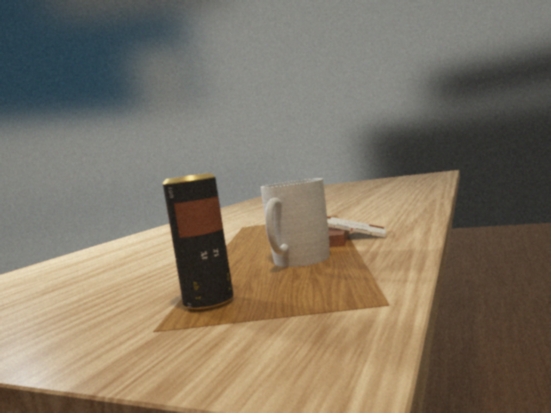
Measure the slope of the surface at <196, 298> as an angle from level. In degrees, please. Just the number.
90
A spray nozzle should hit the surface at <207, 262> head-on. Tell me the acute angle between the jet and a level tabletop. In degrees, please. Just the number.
0
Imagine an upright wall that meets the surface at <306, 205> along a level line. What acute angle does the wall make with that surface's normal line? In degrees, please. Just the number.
89
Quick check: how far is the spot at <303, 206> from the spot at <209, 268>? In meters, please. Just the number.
0.166
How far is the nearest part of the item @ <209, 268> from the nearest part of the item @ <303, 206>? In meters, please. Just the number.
0.075
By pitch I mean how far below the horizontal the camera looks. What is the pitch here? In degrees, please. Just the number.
6
